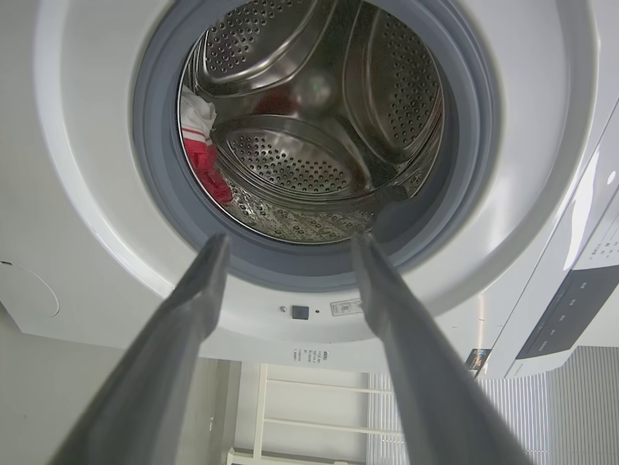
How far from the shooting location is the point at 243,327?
1.428ft

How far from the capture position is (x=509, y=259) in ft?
1.119

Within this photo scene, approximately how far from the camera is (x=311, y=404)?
2499 millimetres

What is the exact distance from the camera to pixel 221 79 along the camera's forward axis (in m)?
0.633

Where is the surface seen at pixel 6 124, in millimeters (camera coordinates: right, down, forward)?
(-300, -106, 290)

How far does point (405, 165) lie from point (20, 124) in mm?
639

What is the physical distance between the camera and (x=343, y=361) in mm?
451

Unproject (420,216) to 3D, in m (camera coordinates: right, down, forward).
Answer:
(0.124, -0.018, 0.361)

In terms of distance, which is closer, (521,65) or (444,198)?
(521,65)

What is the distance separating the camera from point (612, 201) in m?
0.303

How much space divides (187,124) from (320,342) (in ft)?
1.142

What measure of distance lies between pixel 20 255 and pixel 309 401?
249.9cm

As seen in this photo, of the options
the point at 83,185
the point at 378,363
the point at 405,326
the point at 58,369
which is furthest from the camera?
the point at 58,369

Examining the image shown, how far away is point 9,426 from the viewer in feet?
1.618

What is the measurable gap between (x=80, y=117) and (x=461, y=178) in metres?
0.381

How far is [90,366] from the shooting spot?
0.685m

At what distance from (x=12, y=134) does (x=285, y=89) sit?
0.464m

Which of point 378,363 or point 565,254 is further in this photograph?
point 378,363

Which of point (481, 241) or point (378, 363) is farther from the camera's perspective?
point (378, 363)

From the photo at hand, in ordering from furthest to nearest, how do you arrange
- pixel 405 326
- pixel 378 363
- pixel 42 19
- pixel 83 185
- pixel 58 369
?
1. pixel 58 369
2. pixel 378 363
3. pixel 83 185
4. pixel 42 19
5. pixel 405 326

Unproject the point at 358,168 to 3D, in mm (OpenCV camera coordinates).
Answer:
(111, -146, 732)

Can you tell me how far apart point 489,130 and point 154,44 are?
0.304m

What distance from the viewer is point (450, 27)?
246mm
